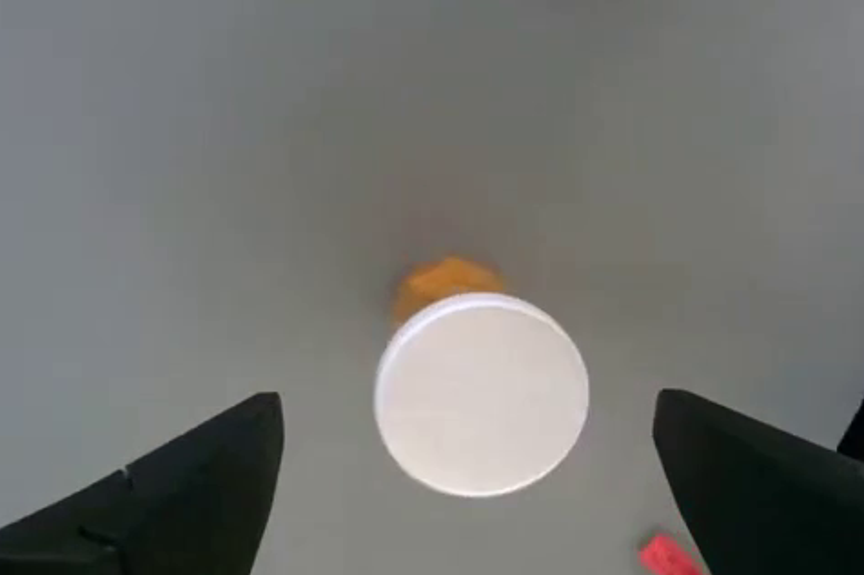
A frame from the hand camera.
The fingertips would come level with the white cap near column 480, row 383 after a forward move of 2 cm.
